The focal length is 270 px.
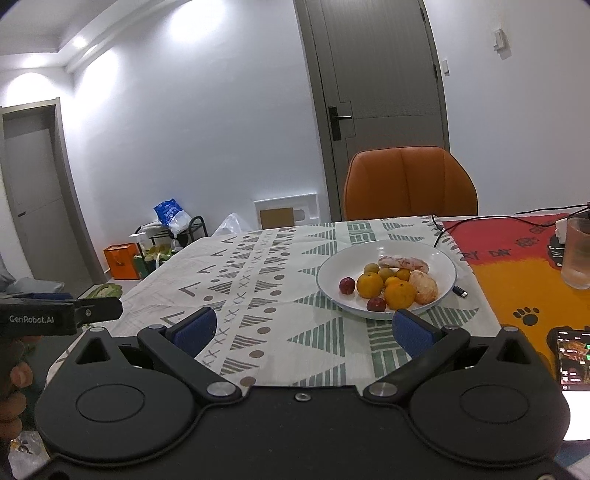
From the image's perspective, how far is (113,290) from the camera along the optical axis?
7.191 feet

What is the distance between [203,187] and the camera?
79.94 inches

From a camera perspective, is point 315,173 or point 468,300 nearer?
point 468,300

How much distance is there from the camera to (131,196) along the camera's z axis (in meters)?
2.156

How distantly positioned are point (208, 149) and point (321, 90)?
0.927m

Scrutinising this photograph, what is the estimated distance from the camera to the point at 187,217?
2058mm

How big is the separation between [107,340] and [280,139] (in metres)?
1.902

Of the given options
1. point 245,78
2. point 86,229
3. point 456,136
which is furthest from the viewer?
point 86,229

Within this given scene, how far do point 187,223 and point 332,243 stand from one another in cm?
172.9

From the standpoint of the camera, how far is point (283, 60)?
62.16 inches

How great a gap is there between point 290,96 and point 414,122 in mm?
857

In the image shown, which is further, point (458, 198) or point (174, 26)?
point (174, 26)

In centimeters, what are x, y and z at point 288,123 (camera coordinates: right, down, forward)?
(-10.2, -81.9, 176.0)

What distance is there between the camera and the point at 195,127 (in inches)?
72.68

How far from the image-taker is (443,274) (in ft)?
1.217

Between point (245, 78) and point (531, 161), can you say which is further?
point (245, 78)

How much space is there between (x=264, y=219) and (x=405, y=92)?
4.424 feet

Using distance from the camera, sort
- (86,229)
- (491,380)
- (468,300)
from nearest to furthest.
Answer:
(491,380), (468,300), (86,229)

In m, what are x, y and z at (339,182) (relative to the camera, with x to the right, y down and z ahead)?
(0.254, -0.422, 1.871)

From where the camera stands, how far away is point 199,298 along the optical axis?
0.470 metres

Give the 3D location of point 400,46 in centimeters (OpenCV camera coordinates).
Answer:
(65.5, -132.9, 141.9)

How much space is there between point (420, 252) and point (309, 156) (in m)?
1.533

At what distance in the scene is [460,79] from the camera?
1196 mm
